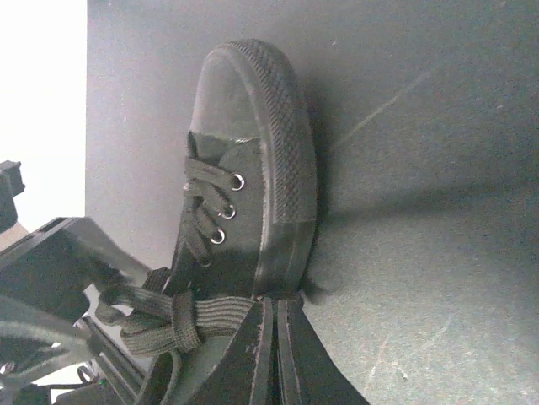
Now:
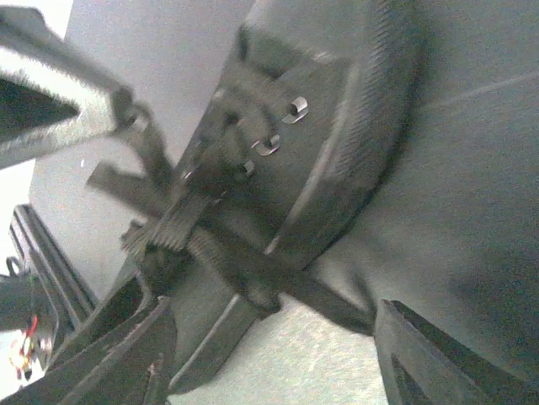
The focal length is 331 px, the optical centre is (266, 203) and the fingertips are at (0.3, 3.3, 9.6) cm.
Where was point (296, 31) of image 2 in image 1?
[220, 128]
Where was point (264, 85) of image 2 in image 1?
[211, 171]
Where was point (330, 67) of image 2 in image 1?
[247, 146]
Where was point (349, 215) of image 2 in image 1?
[310, 238]
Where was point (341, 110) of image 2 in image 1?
[266, 171]
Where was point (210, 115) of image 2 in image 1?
[186, 203]
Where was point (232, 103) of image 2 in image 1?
[196, 190]
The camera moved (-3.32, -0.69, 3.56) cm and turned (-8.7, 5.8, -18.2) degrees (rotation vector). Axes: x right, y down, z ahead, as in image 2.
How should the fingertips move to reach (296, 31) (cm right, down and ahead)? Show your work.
Match in image 1: (220, 128)
Lens distortion: small
With the camera's turn undone = (220, 128) rotated by (8.7, -5.8, 18.2) degrees = (219, 55)
Shift in x = 219 - 296 = -77 px
Pixels from centre = 219 - 266 = -47 px
Depth = (focal length × move right - pixels from centre × move ahead) / shift = (331 × (-3.32) - (-47) × 3.56) / (-77) = (-1098.92 - (-167.32)) / (-77) = -931.6 / (-77) = 12.1 cm
Right of the camera = (x - centre x) × depth / focal length = (296 - 266) × 12.1 / 331 = 1.1 cm
Down from the camera = (y - centre y) × depth / focal length = (31 - 203) × 12.1 / 331 = -6.3 cm
Offset = (right, down, depth) - fingertips = (1.1, -6.3, 12.1) - (0.3, 3.3, 9.6) = (0.8, -9.6, 2.5) cm
Would closing now pinch that exact spot? no
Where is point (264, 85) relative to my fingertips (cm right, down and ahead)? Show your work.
Match in image 1: (211, 171)
Lens distortion: small
With the camera's turn undone = (211, 171) rotated by (8.7, -5.8, 18.2) degrees = (196, 97)
Shift in x = 196 - 264 = -68 px
Pixels from centre = 196 - 266 = -70 px
Depth = (focal length × move right - pixels from centre × move ahead) / shift = (331 × (-3.32) - (-70) × 3.56) / (-68) = (-1098.92 - (-249.2)) / (-68) = -849.72 / (-68) = 12.5 cm
Right of the camera = (x - centre x) × depth / focal length = (264 - 266) × 12.5 / 331 = -0.1 cm
Down from the camera = (y - centre y) × depth / focal length = (85 - 203) × 12.5 / 331 = -4.5 cm
Offset = (right, down, depth) - fingertips = (-0.1, -4.5, 12.5) - (0.3, 3.3, 9.6) = (-0.4, -7.8, 2.9) cm
Would closing now pinch that exact spot? no
